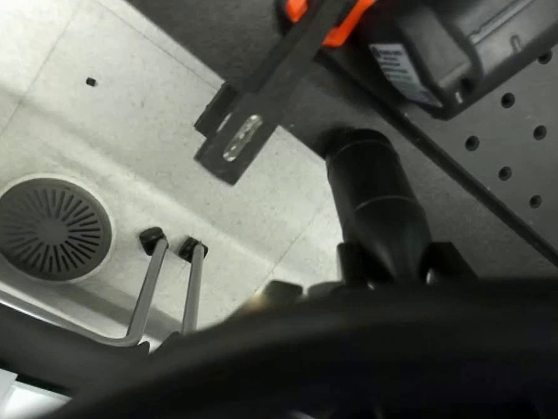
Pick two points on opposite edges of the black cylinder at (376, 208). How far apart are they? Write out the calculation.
Actual size: about 3.0 cm
Endpoints: (339, 218), (416, 198)
Size in the image = sqrt((416 - 339)^2 + (218 - 198)^2) = 80 px
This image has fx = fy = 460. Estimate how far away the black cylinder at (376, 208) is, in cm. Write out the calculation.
Depth = focal length * actual size / size in the image = 460 * 3.0 / 80 = 17.2 cm
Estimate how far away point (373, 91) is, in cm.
20.4
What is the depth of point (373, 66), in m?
0.199
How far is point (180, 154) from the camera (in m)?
0.960
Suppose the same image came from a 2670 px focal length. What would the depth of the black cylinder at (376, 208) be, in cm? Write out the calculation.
Depth = focal length * actual size / size in the image = 2670 * 3.0 / 80 = 100.1 cm
